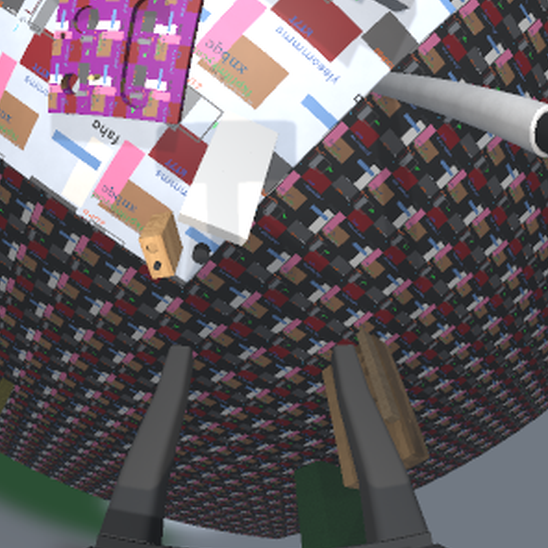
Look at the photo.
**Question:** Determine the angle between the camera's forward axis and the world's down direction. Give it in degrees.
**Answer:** 35

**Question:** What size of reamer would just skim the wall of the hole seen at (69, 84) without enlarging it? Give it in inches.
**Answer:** 1.2

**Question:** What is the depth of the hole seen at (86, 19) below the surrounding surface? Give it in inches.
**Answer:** 0.4

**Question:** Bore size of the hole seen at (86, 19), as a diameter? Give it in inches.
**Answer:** 1.4

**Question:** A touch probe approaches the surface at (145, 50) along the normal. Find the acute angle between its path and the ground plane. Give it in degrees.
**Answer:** 90

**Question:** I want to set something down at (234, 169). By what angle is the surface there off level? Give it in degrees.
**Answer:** 54

